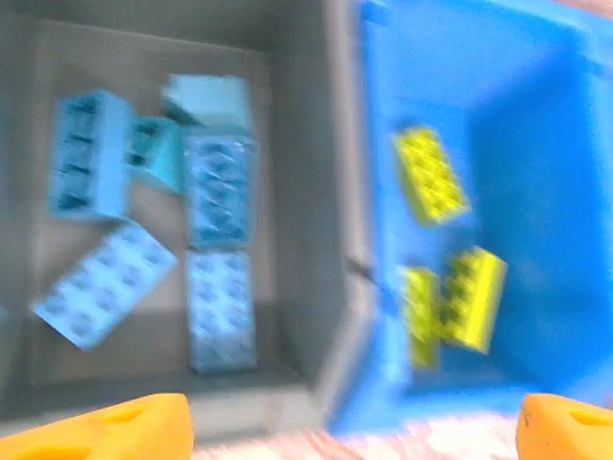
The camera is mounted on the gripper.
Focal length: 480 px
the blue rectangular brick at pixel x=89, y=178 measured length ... 6.7 cm
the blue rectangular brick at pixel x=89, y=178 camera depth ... 24.3 cm
